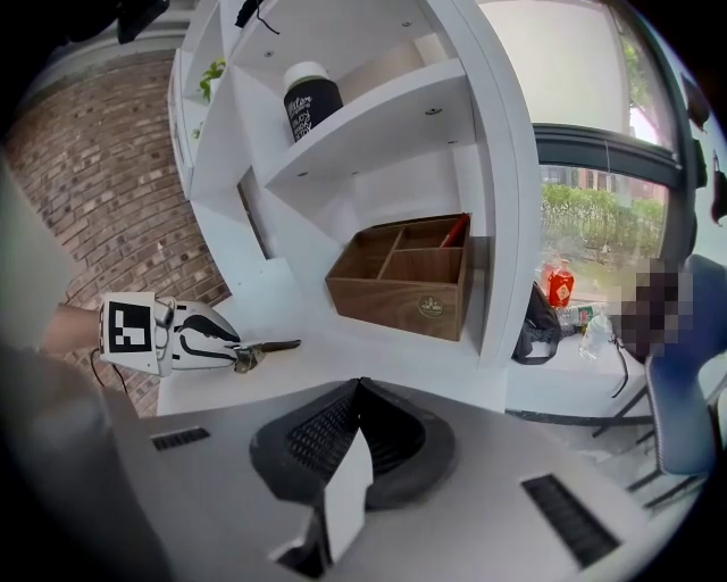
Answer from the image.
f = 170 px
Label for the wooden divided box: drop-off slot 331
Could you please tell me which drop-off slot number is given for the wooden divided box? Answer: The drop-off slot given for the wooden divided box is 331.
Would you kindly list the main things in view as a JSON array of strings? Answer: ["wooden divided box", "shelving unit", "jar with a dark label", "green plant", "red-orange bottle", "black bag", "window", "blue chair", "brick surface", "gripper with a square marker"]
Under 0.5 m from the camera, the wooden divided box at pixel 406,273? True or false? Answer: true
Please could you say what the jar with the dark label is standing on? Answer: The jar is standing on a shelf above the wooden box.
checking depth order, point 280,263 or point 293,249 nearer the camera? Answer: Point 293,249, by the look of it.
Quick one: depth of the spot at pixel 273,344 in meters? Answer: About 0.263 m from the camera.
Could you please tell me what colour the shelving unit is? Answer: The shelving unit is white.
